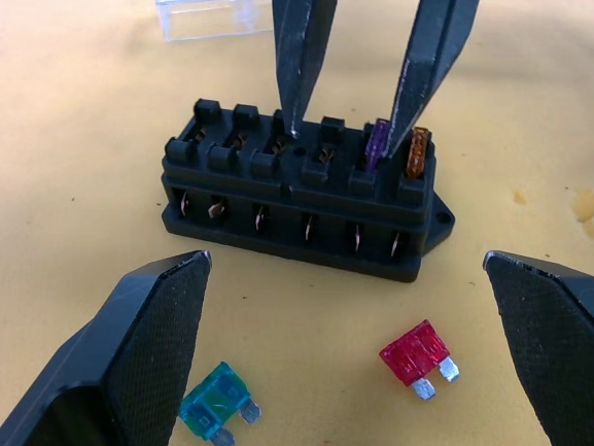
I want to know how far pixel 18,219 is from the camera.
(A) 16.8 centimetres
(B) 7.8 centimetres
A

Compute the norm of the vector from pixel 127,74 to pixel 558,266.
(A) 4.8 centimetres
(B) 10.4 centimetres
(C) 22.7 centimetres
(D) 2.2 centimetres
C

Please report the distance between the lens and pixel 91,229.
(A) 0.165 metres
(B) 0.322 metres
A

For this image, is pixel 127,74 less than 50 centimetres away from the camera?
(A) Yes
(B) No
A

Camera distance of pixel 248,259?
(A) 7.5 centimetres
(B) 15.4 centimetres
B

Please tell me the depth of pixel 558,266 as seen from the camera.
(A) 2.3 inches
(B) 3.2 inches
B

